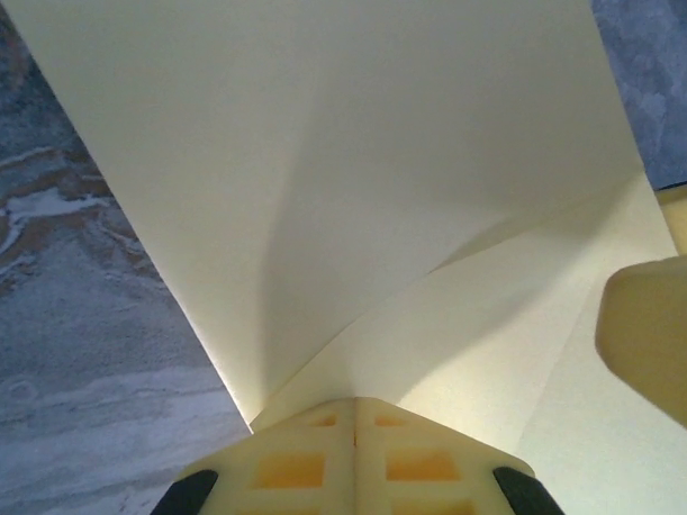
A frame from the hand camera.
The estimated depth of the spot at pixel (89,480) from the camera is 2.8 inches.
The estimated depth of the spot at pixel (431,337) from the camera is 3.8 inches.
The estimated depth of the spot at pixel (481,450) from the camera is 2.7 inches.
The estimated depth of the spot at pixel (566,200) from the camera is 4.3 inches.
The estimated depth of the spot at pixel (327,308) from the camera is 3.3 inches.
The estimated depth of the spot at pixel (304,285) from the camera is 3.2 inches.
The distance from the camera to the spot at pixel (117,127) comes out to 2.4 inches.
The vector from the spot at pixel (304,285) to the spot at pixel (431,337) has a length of 1.3 inches.
